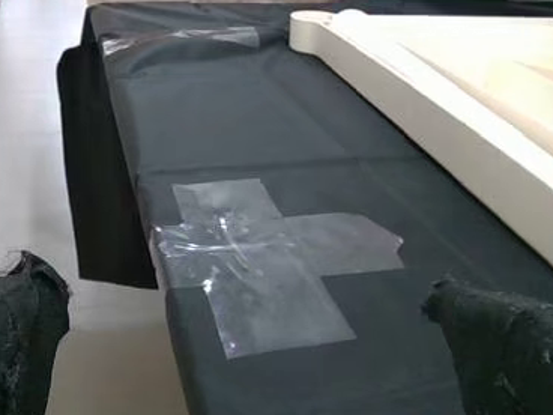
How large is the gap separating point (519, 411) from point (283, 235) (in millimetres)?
244

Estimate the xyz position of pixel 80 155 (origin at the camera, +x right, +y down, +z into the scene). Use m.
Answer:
(-0.317, -0.085, 0.963)

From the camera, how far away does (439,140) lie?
41.9cm

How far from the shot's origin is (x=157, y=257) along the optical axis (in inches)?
11.92

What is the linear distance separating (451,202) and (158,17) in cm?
51.2

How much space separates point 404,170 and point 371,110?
115 millimetres

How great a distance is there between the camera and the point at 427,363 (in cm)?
24.6

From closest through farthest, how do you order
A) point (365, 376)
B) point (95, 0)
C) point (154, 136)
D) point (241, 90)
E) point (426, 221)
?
point (365, 376) < point (426, 221) < point (154, 136) < point (241, 90) < point (95, 0)

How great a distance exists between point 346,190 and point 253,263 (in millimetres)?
101

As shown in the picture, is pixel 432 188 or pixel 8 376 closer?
pixel 8 376

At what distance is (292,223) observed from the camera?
1.102ft

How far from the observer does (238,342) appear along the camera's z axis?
0.248 m

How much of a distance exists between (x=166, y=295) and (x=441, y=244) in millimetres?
147

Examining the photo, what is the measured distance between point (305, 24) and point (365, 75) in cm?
14.2

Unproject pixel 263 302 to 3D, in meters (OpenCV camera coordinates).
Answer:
(-0.006, 0.042, 0.272)

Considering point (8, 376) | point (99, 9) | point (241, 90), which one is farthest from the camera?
point (99, 9)

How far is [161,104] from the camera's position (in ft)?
1.597

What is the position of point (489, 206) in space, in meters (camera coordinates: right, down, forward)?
(0.123, -0.001, 0.369)

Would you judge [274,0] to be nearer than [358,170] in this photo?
No

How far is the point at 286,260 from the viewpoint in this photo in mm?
302

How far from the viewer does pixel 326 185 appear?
1.241 ft

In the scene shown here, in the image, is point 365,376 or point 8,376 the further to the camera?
point 365,376

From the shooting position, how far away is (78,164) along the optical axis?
0.976 m
